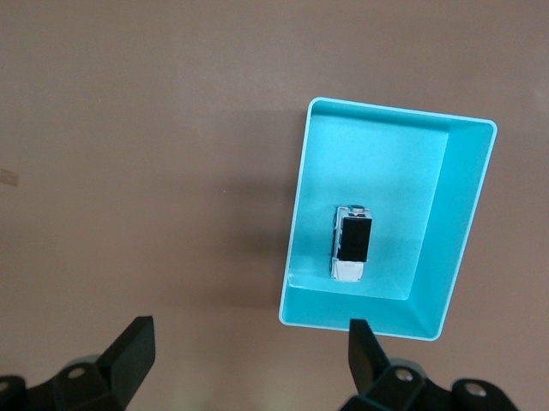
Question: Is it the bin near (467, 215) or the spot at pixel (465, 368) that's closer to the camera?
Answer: the bin near (467, 215)

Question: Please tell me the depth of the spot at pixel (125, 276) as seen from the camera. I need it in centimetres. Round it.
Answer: 57 cm

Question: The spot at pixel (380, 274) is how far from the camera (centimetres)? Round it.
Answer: 57 cm

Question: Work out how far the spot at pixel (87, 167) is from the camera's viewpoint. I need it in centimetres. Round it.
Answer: 53 cm

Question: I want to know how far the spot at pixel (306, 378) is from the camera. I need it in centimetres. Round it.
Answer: 62 cm

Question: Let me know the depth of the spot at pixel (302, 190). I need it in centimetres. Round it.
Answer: 54 cm

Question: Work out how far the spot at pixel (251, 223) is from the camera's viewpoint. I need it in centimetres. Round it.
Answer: 55 cm

